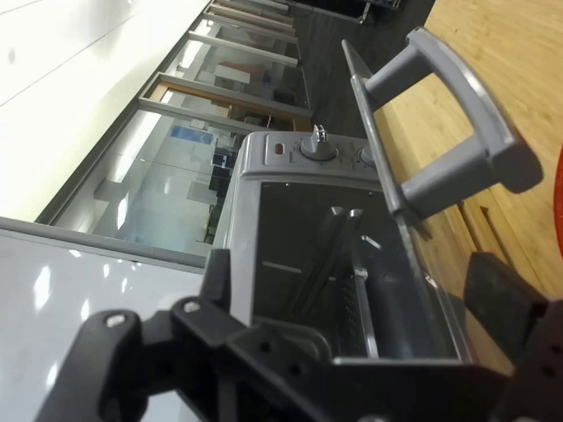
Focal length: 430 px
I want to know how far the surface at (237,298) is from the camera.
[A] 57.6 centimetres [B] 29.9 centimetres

[B] 29.9 centimetres

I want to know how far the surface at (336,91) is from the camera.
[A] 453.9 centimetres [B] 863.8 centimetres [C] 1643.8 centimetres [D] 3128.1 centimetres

[A] 453.9 centimetres

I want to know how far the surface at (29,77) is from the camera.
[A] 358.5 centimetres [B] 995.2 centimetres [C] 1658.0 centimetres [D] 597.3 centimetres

[A] 358.5 centimetres

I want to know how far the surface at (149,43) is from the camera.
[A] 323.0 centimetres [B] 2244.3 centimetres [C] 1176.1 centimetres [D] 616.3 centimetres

[D] 616.3 centimetres

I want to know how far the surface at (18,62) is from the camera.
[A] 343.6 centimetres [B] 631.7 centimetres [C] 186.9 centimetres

[A] 343.6 centimetres

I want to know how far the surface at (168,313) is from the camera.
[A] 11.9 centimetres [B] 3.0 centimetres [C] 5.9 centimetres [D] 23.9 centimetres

[A] 11.9 centimetres

